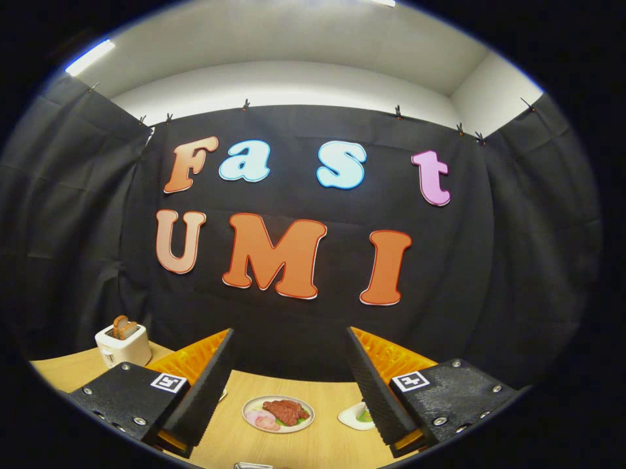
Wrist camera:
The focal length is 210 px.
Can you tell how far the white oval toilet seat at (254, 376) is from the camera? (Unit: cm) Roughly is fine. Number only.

not in this picture

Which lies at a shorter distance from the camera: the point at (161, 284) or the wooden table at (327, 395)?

wooden table at (327, 395)

